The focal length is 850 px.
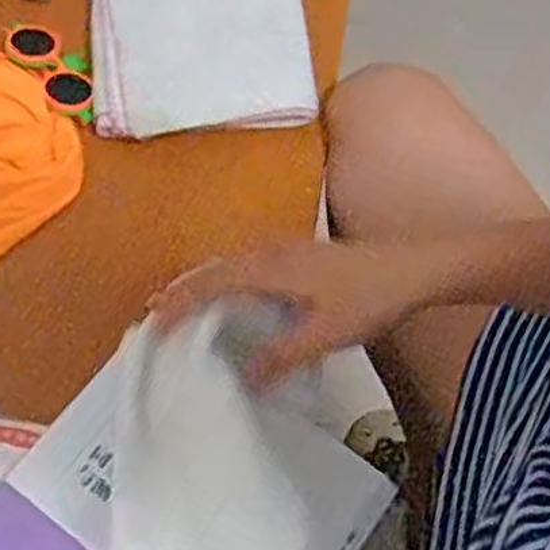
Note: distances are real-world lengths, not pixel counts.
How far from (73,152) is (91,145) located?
0.01 metres

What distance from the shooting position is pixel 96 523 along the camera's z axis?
1.782 ft

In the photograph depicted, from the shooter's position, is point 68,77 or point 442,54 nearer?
point 68,77

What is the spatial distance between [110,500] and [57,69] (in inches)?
13.78

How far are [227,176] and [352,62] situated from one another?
221 millimetres

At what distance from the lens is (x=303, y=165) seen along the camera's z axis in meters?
0.70

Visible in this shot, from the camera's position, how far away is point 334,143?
0.69 m

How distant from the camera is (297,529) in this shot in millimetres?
538

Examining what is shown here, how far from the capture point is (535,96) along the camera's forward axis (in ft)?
2.53

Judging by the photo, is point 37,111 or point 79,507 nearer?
point 79,507

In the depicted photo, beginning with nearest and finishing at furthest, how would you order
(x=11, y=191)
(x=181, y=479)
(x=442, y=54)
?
(x=181, y=479), (x=11, y=191), (x=442, y=54)

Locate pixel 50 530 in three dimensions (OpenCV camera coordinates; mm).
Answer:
(-138, 157, 547)

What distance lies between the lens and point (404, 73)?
670 mm

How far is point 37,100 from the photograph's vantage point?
0.68 metres

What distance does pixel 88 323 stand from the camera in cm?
67.0

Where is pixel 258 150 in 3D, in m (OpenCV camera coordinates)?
(-0.013, -0.102, 0.692)

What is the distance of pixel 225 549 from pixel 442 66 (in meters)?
0.48

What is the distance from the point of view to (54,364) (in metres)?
0.66

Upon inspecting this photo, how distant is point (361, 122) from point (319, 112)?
0.04 m

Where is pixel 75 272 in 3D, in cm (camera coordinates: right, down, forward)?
(-15.4, -0.3, 66.9)

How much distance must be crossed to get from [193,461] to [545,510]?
0.21 m

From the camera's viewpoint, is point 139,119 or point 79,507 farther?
point 139,119

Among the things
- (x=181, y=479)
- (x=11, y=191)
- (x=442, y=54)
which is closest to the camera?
(x=181, y=479)
